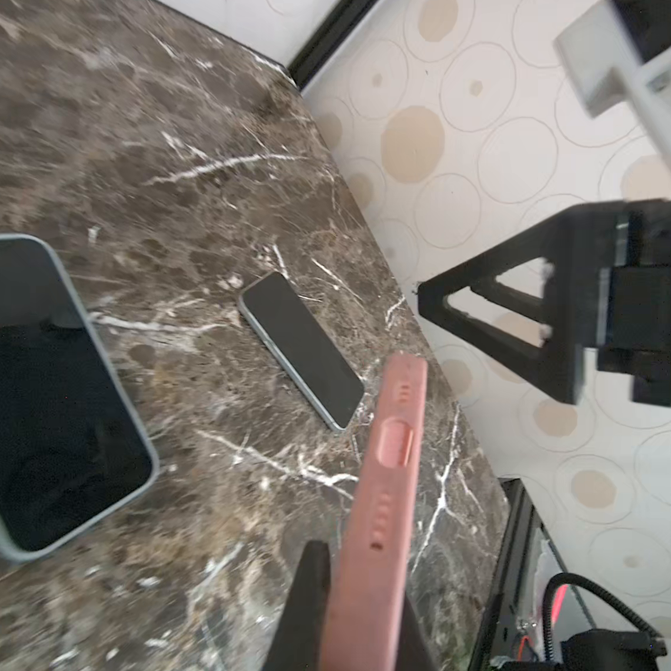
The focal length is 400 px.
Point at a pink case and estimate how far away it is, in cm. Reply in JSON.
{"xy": [367, 588], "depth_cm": 5.9}
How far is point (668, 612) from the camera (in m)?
0.570
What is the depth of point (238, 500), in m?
0.263
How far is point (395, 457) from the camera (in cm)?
7.6
